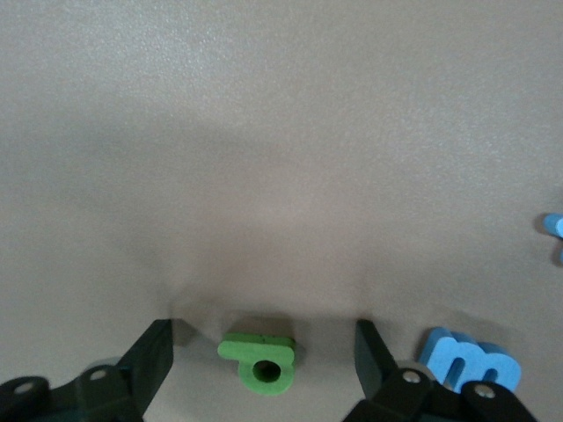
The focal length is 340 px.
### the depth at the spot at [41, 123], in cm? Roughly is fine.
Roughly 14 cm.

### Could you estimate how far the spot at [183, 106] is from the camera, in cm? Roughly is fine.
Roughly 13 cm from the viewpoint.

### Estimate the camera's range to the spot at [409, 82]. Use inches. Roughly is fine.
Somewhere near 5 in.

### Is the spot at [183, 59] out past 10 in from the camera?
No

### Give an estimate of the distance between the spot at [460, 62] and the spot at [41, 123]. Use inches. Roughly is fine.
Best guess: 7 in.

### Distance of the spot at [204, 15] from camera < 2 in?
No

